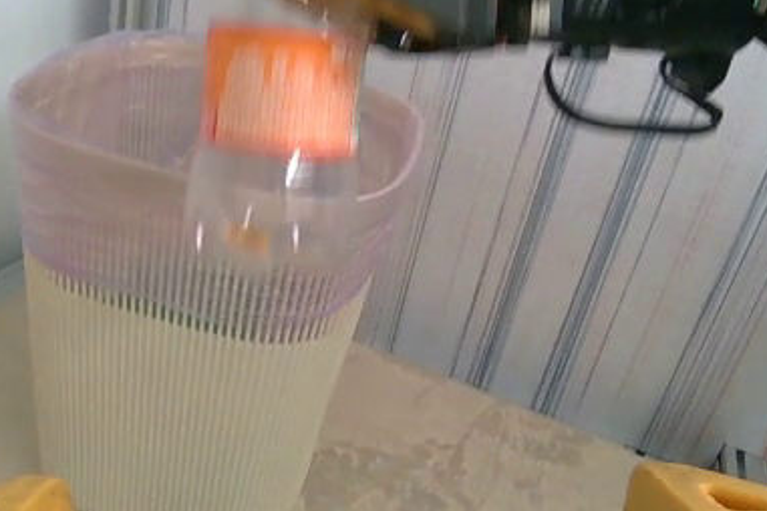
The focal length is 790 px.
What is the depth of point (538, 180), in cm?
77.0
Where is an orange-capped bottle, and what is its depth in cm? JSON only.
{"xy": [274, 121], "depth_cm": 26.9}
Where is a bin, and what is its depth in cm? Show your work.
Position in the image: (194, 403)
Edges: (23, 243), (349, 340)
Span in the image = √((349 - 23)² + (340 - 243)²) = 340 px
Real span ≈ 21.4 cm
Distance from the camera = focal length × real span / span in the image = 790 × 21.4 / 340 = 49.7 cm
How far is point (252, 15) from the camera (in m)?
0.267
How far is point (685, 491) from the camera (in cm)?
8.1
